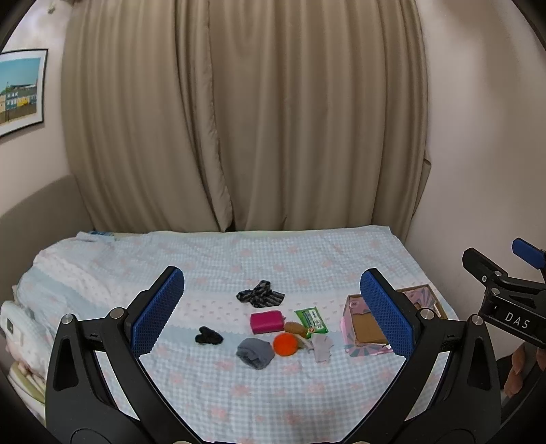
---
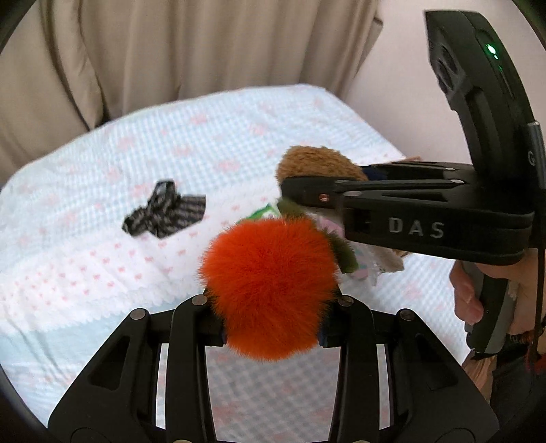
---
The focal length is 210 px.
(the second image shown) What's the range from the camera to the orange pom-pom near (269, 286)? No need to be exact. 72 mm.
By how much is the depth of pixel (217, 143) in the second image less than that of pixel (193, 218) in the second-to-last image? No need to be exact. 584 mm.
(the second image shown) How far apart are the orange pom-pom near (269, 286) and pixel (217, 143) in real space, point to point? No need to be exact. 450 mm.
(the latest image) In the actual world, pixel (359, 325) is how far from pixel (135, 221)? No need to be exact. 353 mm.
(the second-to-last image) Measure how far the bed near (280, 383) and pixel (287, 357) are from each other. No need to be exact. 84 mm.
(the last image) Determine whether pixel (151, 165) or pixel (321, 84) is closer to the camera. Pixel (151, 165).
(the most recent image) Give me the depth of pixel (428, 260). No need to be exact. 371 mm.
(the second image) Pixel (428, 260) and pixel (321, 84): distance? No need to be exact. 851 mm.
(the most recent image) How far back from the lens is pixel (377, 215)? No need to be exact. 67 mm.
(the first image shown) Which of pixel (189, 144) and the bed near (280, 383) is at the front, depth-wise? The bed near (280, 383).
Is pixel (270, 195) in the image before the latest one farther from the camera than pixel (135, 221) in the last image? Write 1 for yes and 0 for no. 1
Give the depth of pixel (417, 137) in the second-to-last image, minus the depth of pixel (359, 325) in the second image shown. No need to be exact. 779 mm.
